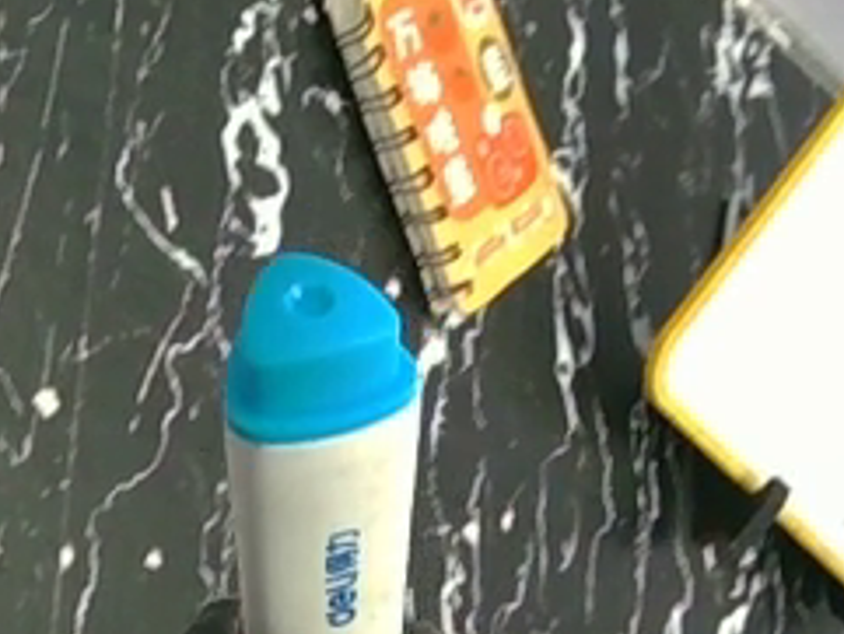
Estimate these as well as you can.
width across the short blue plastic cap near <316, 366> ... 12 mm.
